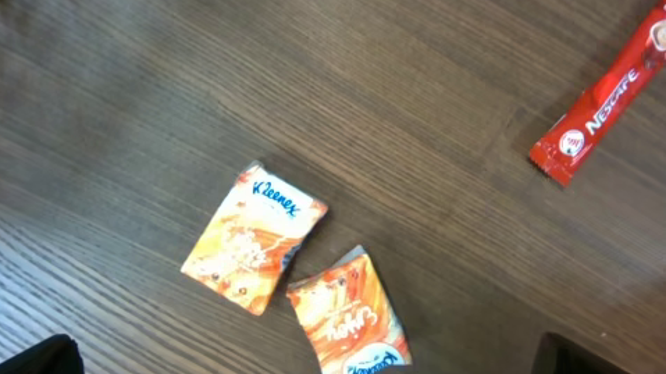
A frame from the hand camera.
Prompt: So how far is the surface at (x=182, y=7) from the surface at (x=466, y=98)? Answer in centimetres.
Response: About 17.7 centimetres

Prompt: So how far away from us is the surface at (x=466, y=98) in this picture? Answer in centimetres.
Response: About 28.2 centimetres

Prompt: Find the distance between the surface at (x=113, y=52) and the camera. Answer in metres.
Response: About 0.256 metres

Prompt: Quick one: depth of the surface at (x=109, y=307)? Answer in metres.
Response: About 0.265 metres

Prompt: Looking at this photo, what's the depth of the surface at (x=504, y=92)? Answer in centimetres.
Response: About 28.5 centimetres

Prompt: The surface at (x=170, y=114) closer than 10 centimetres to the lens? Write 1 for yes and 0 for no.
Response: 0

